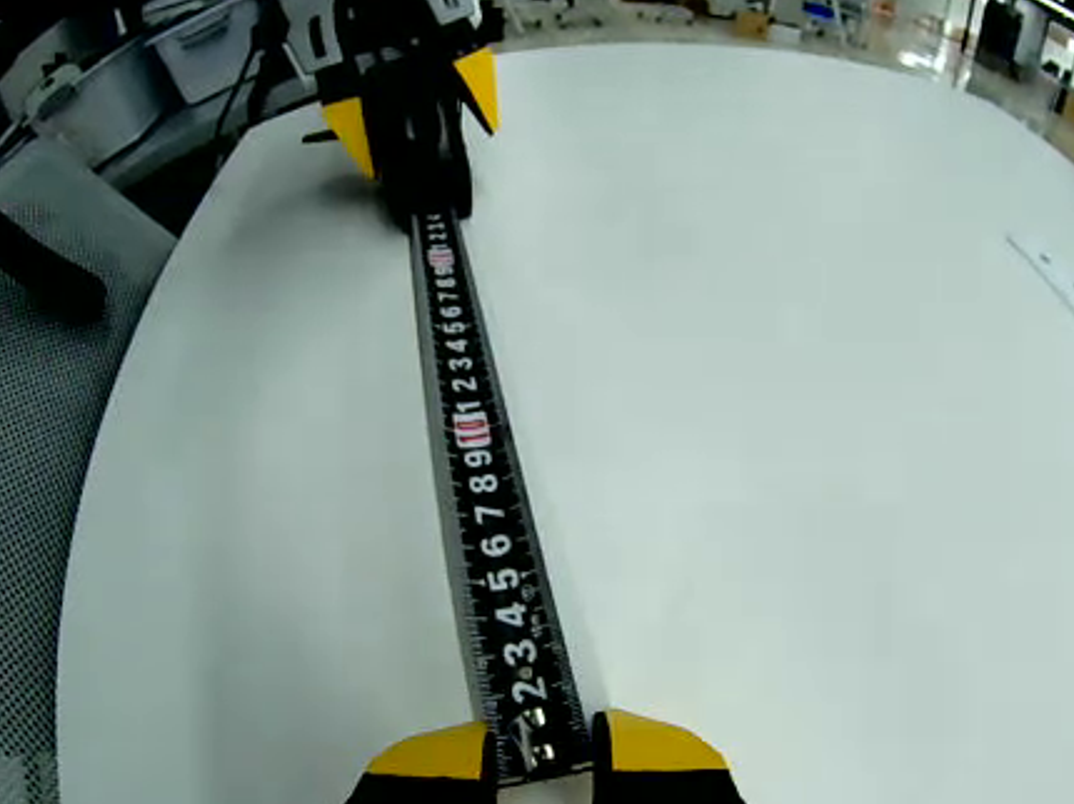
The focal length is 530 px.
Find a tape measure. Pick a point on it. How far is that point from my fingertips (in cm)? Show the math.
Where the fingertips would meet: at (564, 700), depth: about 12.5 cm
Tape measure: at (518, 660), depth: about 12.3 cm
Forward = object depth - fingertip depth = 12.3 - 12.5 = -0.2 cm
Right of the fingertips: about -1.2 cm
Down from the fingertips: about -1.2 cm
Straight-line distance = sqrt(forward^2 + right^2 + down^2) = sqrt((-0.2)^2 + (-1.2)^2 + (-1.2)^2) = 1.7 cm
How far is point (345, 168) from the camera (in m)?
0.297
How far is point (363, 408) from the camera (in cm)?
18.5
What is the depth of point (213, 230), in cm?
27.7
